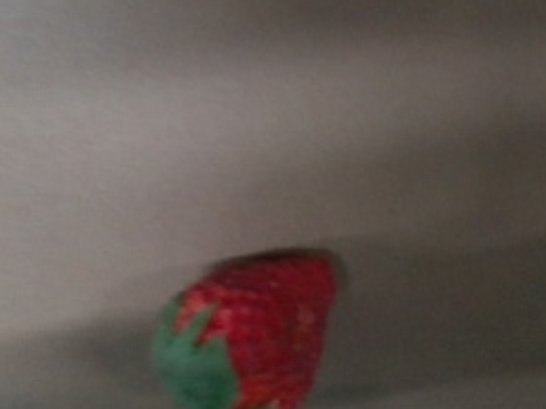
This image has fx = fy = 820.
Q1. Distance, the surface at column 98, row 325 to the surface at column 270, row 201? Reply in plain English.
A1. The direct distance between the surface at column 98, row 325 and the surface at column 270, row 201 works out to 5 centimeters.

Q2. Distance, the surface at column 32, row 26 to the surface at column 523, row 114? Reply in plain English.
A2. The direct distance between the surface at column 32, row 26 and the surface at column 523, row 114 works out to 10 centimeters.

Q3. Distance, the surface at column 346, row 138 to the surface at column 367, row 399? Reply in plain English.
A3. The direct distance between the surface at column 346, row 138 and the surface at column 367, row 399 works out to 6 centimeters.

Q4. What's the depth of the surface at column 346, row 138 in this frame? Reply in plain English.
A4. The surface at column 346, row 138 sits 16 centimeters from the camera.

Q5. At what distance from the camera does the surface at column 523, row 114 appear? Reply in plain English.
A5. The camera sees the surface at column 523, row 114 at a depth of 16 centimeters.

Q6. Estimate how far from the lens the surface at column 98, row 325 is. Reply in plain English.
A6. The depth of the surface at column 98, row 325 is 18 centimeters.

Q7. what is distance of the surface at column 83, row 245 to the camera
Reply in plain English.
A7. Measured from the camera, the surface at column 83, row 245 is 17 centimeters away.

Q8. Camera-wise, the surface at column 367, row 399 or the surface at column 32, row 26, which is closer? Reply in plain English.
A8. Of the surface at column 367, row 399 and the surface at column 32, row 26, the one in front from the camera's view is the surface at column 32, row 26.

